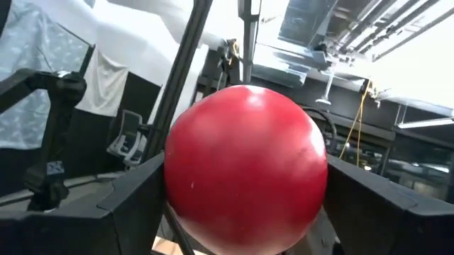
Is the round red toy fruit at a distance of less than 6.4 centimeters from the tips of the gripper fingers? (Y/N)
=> Y.
